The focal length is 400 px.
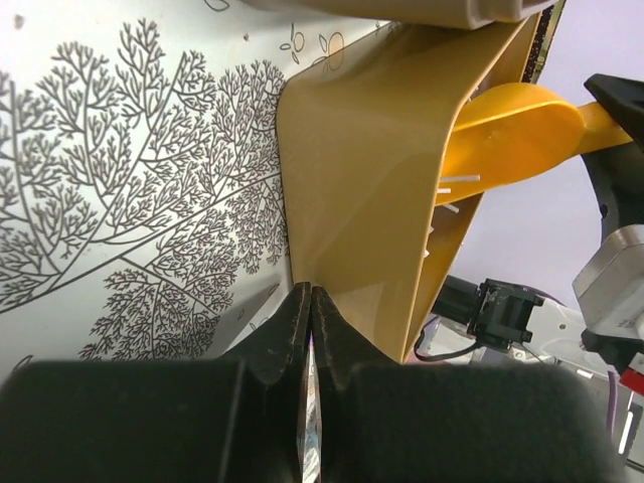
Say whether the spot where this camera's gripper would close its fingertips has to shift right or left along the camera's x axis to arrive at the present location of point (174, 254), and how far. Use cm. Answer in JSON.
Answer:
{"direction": "left", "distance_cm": 3.4}

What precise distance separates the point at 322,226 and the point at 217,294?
0.039 m

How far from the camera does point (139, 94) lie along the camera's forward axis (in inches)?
3.01

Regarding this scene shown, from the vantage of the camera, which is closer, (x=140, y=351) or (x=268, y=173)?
(x=140, y=351)

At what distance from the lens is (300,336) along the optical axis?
9.3 cm

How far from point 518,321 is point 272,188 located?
46.5 cm

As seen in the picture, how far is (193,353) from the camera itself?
4.70 inches

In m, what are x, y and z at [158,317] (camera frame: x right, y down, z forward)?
(-0.040, 0.019, 0.101)

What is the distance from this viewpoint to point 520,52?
227 millimetres

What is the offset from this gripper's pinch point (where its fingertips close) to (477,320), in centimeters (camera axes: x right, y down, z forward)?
(21.8, 8.2, 37.1)

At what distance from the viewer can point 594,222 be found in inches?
27.03

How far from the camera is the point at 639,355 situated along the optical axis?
153 mm

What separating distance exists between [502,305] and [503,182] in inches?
12.39

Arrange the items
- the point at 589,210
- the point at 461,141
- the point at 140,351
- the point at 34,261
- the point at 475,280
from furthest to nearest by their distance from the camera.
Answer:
the point at 475,280, the point at 589,210, the point at 461,141, the point at 140,351, the point at 34,261

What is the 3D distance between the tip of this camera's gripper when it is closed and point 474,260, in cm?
77.7

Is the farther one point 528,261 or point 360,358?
point 528,261

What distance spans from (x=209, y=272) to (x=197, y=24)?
0.063 m

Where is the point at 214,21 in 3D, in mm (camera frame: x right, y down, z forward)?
(-22, -50, 87)

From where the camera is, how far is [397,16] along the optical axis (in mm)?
79

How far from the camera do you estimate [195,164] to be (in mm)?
96

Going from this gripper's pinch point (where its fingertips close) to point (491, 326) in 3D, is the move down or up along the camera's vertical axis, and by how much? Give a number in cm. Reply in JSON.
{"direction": "down", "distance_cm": 8.6}

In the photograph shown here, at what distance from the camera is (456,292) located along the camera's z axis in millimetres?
545

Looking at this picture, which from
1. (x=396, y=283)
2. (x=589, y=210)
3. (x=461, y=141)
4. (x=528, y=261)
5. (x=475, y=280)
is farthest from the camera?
(x=475, y=280)

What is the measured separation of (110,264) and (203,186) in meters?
0.030

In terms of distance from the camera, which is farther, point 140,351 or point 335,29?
point 335,29

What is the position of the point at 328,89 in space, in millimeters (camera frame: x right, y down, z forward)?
(4, -43, 109)

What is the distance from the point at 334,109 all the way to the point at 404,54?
0.038 m
